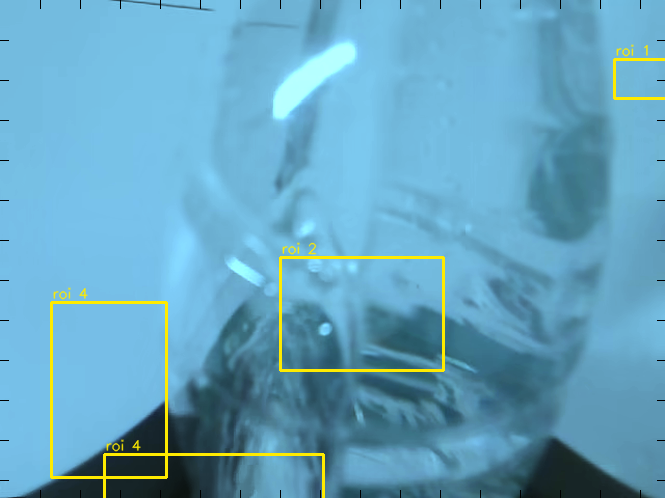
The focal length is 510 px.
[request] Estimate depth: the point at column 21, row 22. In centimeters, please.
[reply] About 30.5 centimetres.
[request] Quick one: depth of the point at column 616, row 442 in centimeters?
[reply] About 17.8 centimetres.
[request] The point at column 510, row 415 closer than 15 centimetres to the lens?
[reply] Yes.
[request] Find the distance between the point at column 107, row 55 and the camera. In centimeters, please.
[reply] About 29.5 centimetres.
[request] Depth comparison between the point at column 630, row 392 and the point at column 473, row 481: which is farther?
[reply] The point at column 630, row 392.
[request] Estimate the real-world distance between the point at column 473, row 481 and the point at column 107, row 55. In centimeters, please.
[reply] About 29.6 centimetres.
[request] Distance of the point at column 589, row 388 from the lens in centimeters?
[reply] About 19.4 centimetres.
